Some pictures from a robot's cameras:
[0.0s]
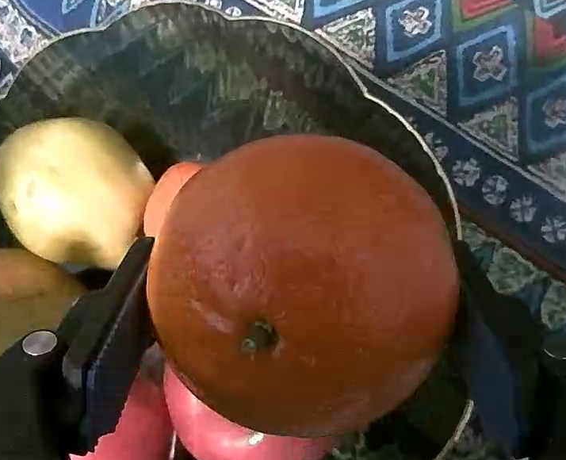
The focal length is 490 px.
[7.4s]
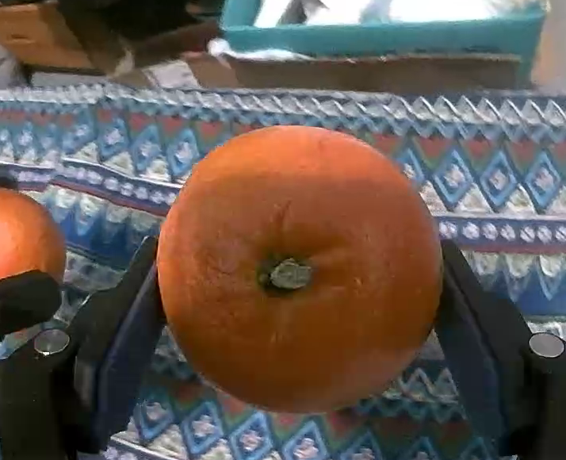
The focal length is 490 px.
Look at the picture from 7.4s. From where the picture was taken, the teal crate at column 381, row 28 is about 44.7 centimeters away.
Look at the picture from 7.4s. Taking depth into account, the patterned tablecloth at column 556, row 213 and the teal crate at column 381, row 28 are 25.3 centimeters apart.
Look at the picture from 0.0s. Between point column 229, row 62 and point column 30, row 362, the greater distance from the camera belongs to point column 229, row 62.
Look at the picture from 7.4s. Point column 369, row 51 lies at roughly 47.8 centimeters from the camera.
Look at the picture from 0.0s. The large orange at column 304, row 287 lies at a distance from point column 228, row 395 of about 2.7 centimeters.
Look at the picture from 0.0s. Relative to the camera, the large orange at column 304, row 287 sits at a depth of 8.4 centimeters.
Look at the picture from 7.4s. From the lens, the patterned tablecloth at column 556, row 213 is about 31.9 centimeters away.
